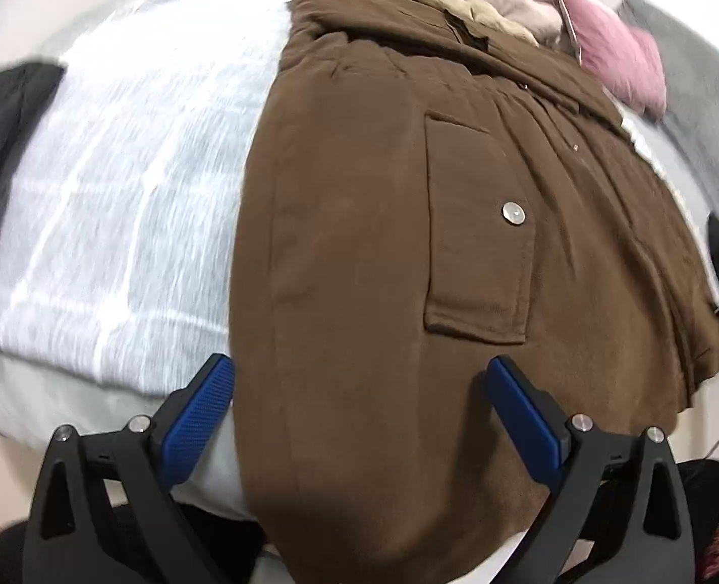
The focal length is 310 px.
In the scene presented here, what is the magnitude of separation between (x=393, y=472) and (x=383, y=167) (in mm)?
138

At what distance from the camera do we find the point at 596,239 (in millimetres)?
168

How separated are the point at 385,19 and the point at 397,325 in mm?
298

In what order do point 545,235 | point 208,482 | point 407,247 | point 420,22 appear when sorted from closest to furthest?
1. point 208,482
2. point 407,247
3. point 545,235
4. point 420,22

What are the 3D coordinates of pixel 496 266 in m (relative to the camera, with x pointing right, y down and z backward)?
(0.067, -0.012, -0.141)

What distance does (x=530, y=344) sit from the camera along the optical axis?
0.13 metres

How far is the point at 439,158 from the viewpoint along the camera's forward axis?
0.16m

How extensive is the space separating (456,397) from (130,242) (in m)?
0.15

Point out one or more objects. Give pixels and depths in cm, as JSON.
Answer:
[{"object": "large brown coat", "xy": [382, 268], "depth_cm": 12.7}]

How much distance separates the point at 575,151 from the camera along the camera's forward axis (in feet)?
0.70

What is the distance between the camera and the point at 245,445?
93 mm

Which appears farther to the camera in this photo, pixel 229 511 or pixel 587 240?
pixel 587 240

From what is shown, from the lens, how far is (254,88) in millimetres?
164

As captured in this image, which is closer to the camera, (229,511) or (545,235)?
(229,511)

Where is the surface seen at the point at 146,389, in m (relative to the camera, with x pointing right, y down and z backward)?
(-0.076, 0.036, -0.089)

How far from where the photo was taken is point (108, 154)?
12.1cm

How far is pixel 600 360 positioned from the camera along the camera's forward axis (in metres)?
0.13

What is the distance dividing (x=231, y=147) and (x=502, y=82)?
271 mm
